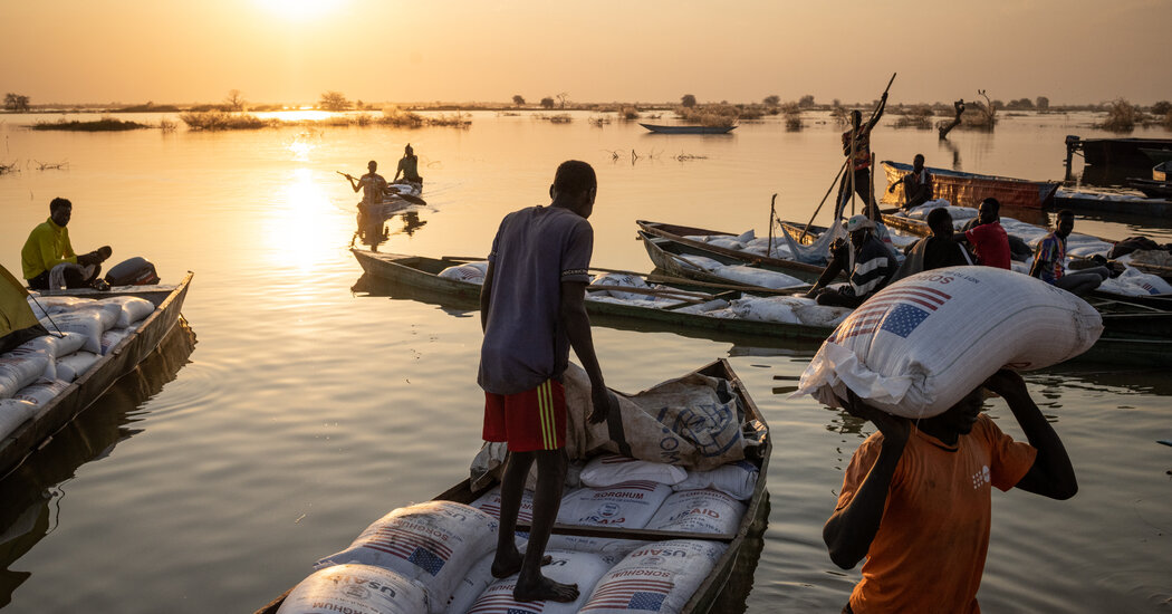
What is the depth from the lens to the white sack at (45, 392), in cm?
594.5
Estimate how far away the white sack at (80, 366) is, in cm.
668.4
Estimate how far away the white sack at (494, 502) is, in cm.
433.6
